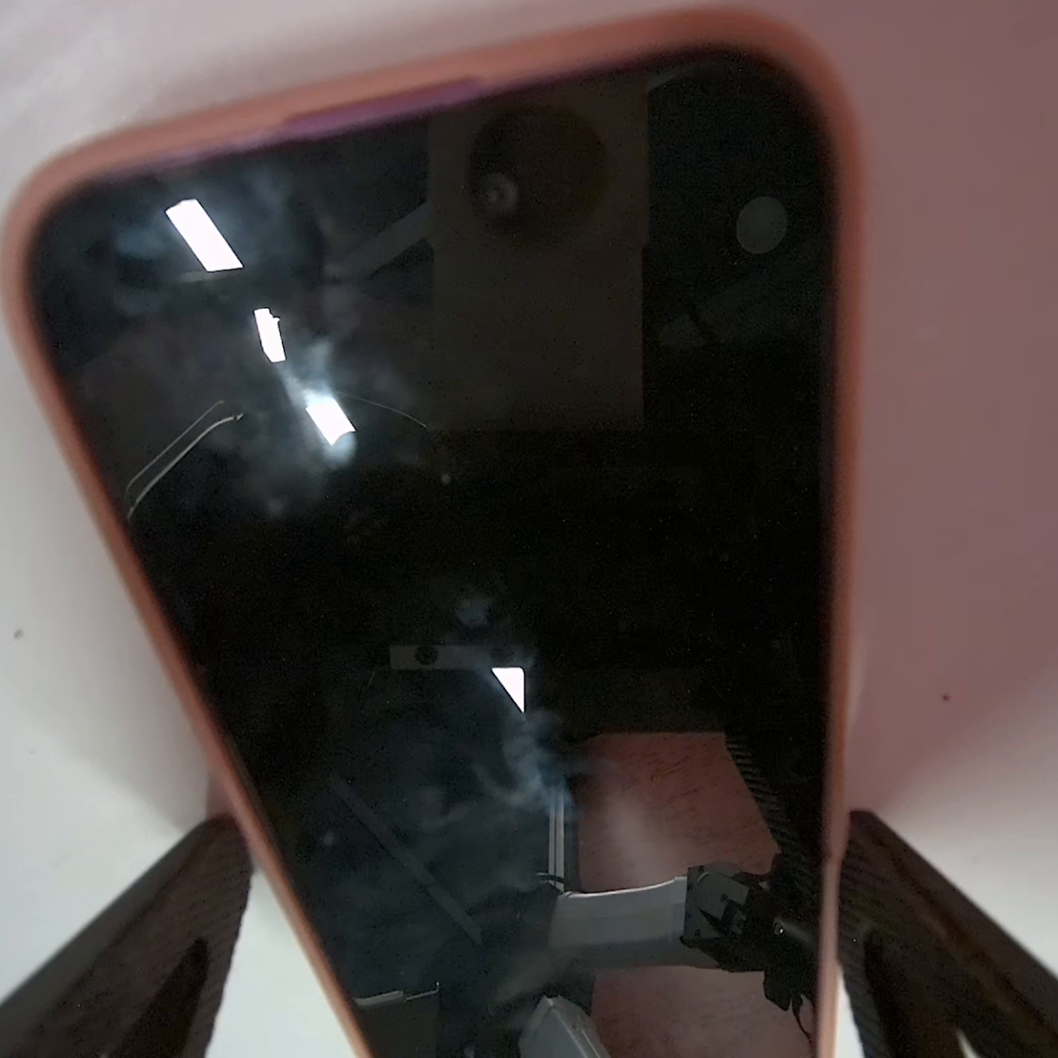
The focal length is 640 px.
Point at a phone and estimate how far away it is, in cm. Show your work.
Pixel: (373, 559)
Opposite edges: (108, 545), (849, 532)
Apparent span = √((849 − 108)² + (545 − 532)²) = 741 px
Real span ≈ 8.8 cm
Depth = focal length × real span ÷ apparent span = 640 × 8.8 ÷ 741 = 7.6 cm
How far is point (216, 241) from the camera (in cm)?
6.3
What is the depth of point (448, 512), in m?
0.075
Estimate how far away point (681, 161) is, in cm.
6.1
